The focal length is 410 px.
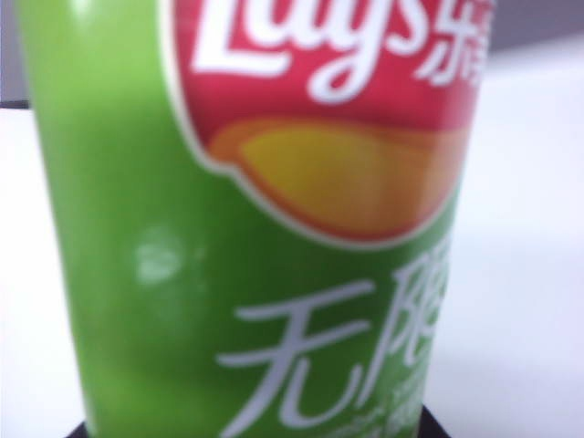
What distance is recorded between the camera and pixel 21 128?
1.095 feet

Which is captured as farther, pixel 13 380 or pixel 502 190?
pixel 13 380

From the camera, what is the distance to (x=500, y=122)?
205 mm

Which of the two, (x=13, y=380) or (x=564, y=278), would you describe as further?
(x=13, y=380)

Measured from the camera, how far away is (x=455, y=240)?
8.01 inches

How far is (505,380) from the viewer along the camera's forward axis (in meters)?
0.188

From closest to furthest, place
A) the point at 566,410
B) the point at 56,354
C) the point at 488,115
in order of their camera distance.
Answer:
the point at 566,410
the point at 488,115
the point at 56,354

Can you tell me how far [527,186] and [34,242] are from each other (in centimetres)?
32.4

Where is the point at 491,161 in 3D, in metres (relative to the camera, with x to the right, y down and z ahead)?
(0.095, -0.027, 0.204)

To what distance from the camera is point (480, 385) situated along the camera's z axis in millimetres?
190

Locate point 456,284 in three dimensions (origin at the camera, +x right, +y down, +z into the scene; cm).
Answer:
(7.7, 3.2, 20.0)

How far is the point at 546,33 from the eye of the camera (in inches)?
8.07

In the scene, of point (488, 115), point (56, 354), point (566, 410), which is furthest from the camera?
point (56, 354)

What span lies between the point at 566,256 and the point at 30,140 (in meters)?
0.368

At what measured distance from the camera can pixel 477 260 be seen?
0.200m

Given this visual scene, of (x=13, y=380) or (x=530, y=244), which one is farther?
(x=13, y=380)

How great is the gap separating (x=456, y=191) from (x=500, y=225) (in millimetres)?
26

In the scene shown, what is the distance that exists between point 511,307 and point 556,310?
0.018 metres

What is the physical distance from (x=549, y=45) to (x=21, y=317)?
369 mm

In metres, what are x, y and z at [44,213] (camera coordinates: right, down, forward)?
(-0.187, -0.003, 0.309)

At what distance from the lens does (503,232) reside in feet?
0.649

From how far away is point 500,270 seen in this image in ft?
0.642

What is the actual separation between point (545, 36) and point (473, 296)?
5.21 inches
